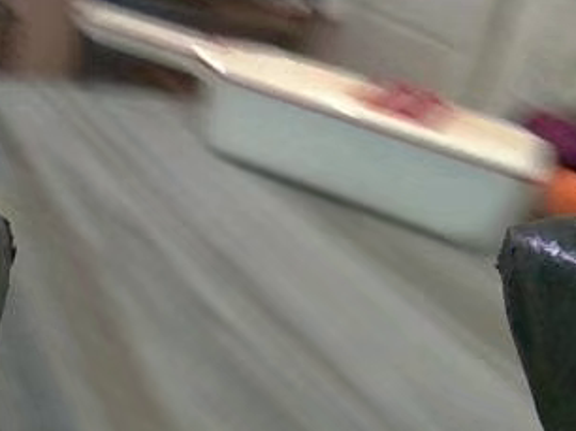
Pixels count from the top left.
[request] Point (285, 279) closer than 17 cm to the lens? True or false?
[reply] false
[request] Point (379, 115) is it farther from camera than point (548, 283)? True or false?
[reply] true
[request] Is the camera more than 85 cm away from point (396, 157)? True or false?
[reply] false
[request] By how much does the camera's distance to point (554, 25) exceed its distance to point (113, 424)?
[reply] 69 cm
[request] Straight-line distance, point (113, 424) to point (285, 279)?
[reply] 13 cm
